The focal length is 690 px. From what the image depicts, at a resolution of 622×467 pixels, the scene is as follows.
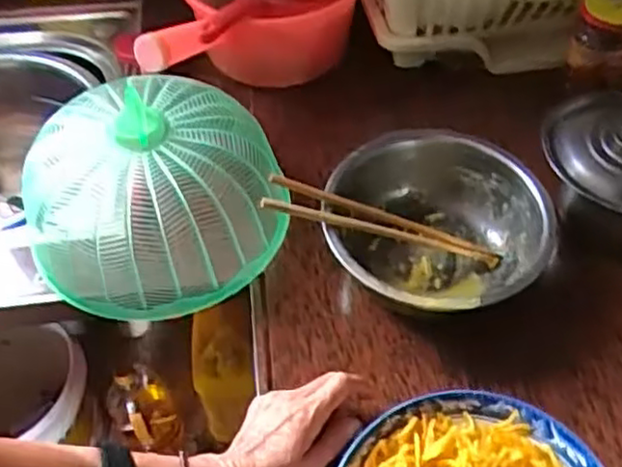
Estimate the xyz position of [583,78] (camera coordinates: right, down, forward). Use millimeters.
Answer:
(297, -169, 729)

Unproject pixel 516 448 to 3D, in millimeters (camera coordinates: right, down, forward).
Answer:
(155, 162, 513)

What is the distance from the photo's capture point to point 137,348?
4.889 ft

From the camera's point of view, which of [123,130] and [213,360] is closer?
[123,130]

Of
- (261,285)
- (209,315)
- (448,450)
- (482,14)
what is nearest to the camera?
(448,450)

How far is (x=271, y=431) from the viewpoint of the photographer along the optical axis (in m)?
0.52

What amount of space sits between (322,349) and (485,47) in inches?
17.27

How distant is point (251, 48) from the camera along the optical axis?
2.685 feet

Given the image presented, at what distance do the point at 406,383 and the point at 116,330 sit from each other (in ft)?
3.30

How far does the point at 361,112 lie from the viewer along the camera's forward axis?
2.680ft

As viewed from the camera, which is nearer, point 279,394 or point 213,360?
point 279,394

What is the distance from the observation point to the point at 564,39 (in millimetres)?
782

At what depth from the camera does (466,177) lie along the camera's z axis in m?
0.69

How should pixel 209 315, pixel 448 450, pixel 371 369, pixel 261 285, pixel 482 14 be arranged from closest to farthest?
pixel 448 450 < pixel 371 369 < pixel 261 285 < pixel 482 14 < pixel 209 315

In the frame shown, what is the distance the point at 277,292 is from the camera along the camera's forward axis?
67.9 centimetres

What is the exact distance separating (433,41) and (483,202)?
0.23m

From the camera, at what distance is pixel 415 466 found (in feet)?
1.67

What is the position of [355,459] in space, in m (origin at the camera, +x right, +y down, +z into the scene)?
(0.033, 0.167, 0.513)

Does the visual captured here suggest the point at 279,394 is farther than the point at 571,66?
No

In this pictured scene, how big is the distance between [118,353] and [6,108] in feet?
2.16

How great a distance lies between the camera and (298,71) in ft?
2.82

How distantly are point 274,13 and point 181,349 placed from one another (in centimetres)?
96.6

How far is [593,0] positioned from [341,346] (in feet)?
1.50
